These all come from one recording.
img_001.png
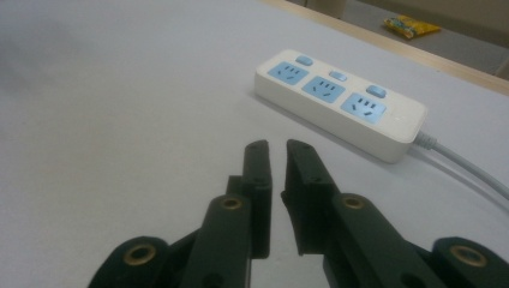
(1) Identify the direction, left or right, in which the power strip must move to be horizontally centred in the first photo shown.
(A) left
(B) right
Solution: (A) left
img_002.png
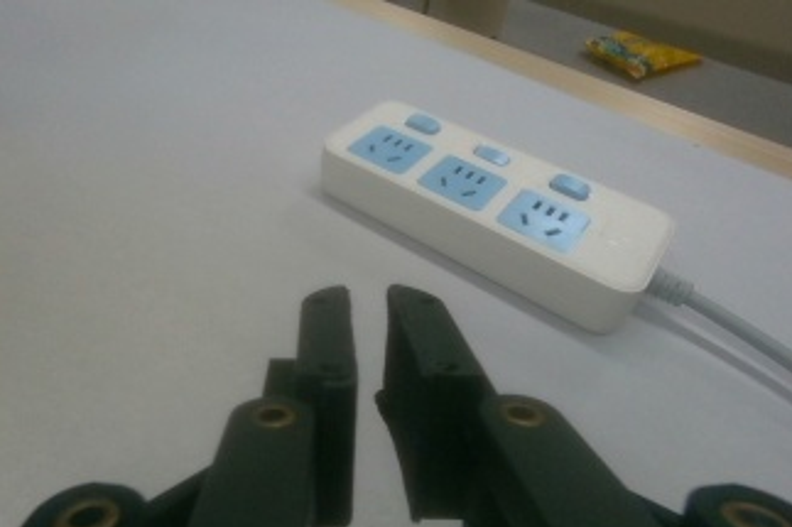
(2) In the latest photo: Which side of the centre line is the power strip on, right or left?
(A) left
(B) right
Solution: (B) right
